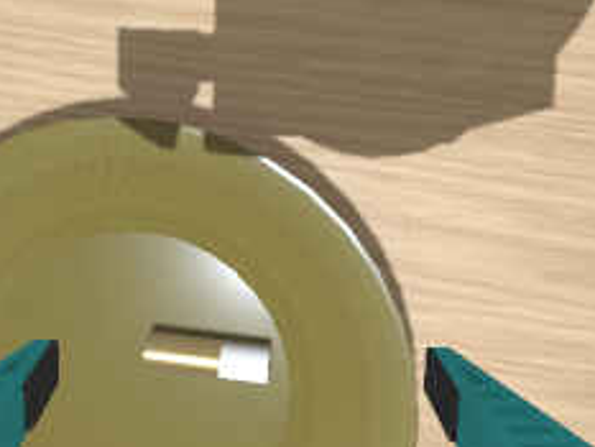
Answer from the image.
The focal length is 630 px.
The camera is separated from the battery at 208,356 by 25.8 centimeters.
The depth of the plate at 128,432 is 28.0 centimeters.
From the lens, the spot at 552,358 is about 27.5 centimeters away.
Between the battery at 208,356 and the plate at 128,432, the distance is 5.7 centimeters.
